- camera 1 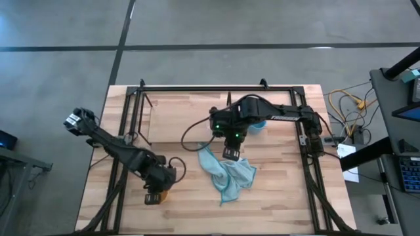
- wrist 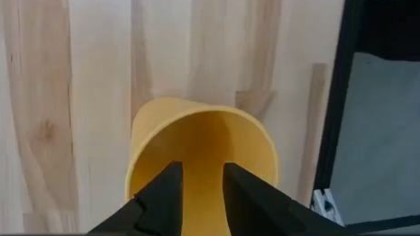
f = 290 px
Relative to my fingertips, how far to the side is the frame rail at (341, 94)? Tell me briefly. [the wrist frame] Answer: 0.150 metres right, approximately.
